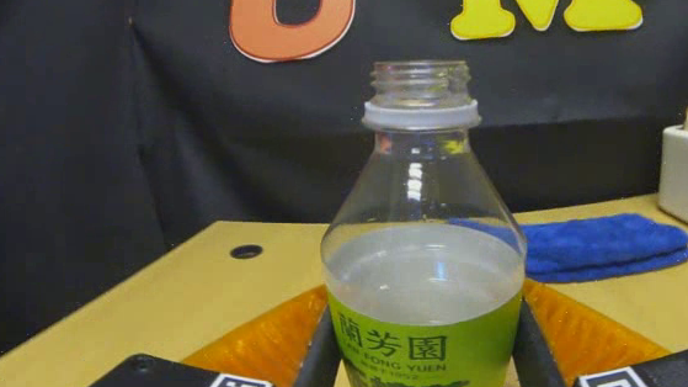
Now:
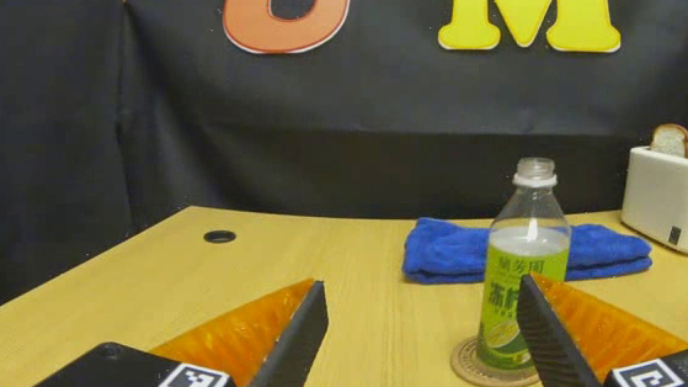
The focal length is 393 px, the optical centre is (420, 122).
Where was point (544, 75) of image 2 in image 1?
[566, 59]
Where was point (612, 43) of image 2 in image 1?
[633, 19]
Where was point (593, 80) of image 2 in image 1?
[618, 60]
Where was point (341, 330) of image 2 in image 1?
hidden
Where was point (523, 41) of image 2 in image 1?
[540, 24]
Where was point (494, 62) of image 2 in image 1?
[512, 49]
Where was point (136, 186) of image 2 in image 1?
[165, 208]
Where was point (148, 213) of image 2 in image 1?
[178, 234]
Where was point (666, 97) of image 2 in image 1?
out of view
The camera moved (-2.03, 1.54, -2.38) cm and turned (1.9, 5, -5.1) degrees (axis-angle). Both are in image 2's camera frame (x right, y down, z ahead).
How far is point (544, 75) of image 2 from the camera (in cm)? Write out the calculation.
Same point in image 1: (566, 59)
Lens distortion: too large to triangulate
Depth ≈ 64.9 cm
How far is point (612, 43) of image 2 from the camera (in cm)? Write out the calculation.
Same point in image 1: (633, 19)
Lens distortion: too large to triangulate
Depth ≈ 64.0 cm
